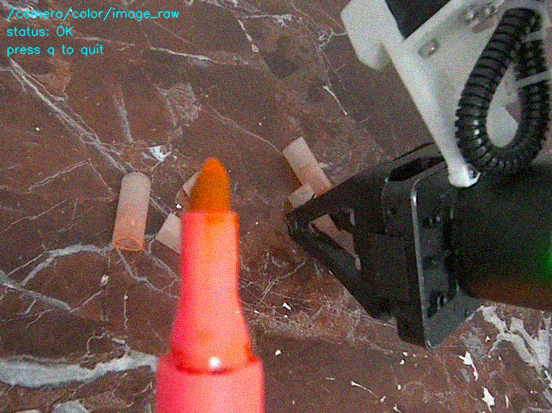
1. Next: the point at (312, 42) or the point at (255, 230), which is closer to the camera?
The point at (255, 230)
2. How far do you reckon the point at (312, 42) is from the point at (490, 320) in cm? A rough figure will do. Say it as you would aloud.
Twenty-three centimetres
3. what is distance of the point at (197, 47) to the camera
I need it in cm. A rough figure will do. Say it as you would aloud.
Thirty-one centimetres
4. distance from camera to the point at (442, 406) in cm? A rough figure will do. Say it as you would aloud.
Twenty-eight centimetres
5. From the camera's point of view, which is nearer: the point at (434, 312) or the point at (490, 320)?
The point at (434, 312)
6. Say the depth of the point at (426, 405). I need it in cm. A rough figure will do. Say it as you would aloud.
Twenty-eight centimetres
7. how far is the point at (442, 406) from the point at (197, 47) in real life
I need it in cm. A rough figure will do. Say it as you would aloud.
Twenty-six centimetres
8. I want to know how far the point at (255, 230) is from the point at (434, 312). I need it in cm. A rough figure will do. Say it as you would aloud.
Eleven centimetres
